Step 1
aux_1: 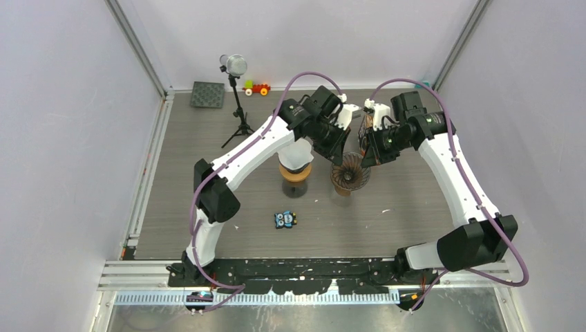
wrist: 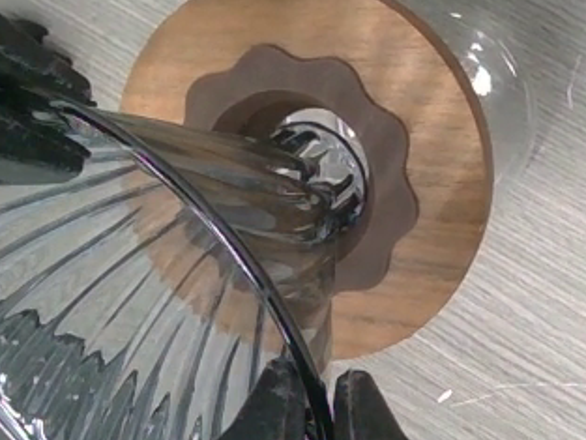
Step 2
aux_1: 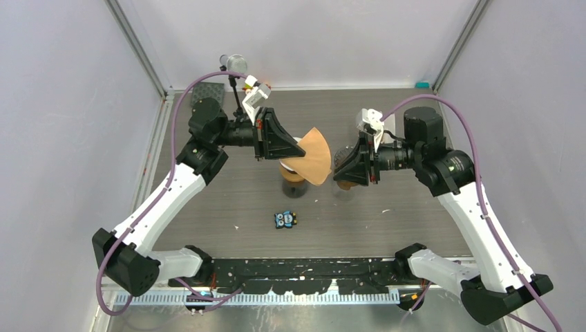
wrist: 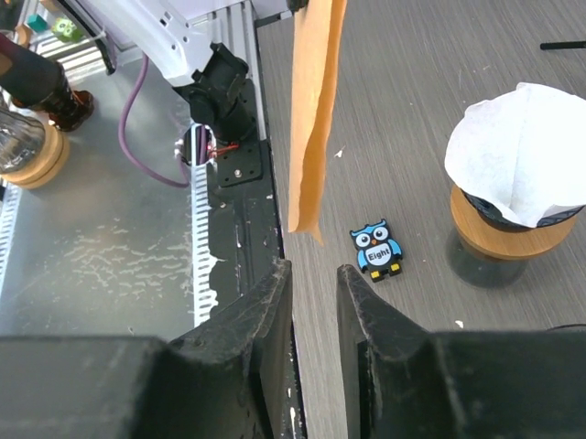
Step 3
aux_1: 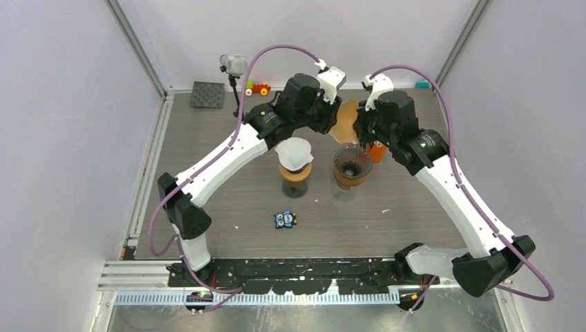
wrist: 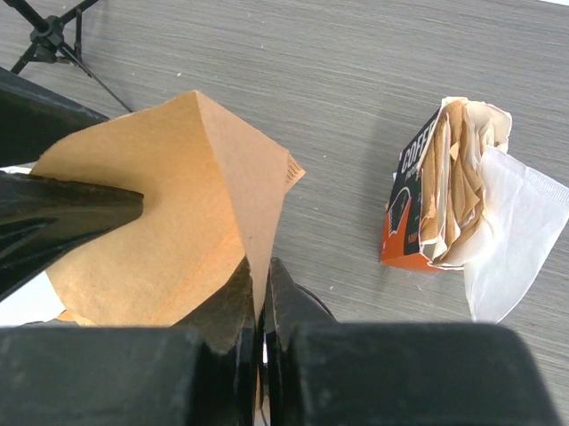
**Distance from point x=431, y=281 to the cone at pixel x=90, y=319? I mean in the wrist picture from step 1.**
82 millimeters

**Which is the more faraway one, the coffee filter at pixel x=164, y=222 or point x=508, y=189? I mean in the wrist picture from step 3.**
Point x=508, y=189

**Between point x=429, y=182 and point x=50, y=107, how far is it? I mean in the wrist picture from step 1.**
90 millimeters

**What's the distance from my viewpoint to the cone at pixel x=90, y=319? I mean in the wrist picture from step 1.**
180 millimeters

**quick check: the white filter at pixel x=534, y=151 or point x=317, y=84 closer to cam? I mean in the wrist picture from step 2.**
Point x=317, y=84

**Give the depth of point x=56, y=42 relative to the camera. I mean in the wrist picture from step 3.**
433 millimeters

